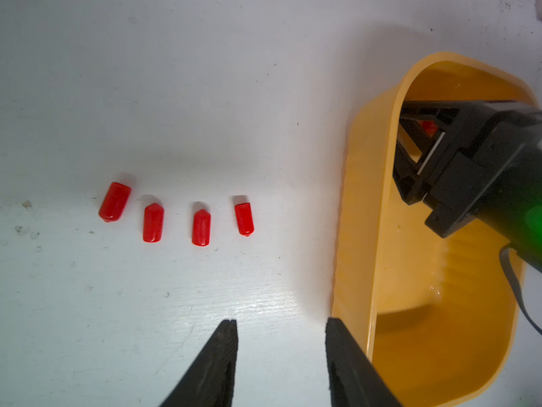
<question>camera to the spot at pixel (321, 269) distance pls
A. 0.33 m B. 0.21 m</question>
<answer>B</answer>
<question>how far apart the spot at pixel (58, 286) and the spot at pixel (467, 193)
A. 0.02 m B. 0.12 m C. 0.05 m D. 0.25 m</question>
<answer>D</answer>
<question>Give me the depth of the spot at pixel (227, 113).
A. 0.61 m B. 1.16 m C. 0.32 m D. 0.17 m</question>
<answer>D</answer>
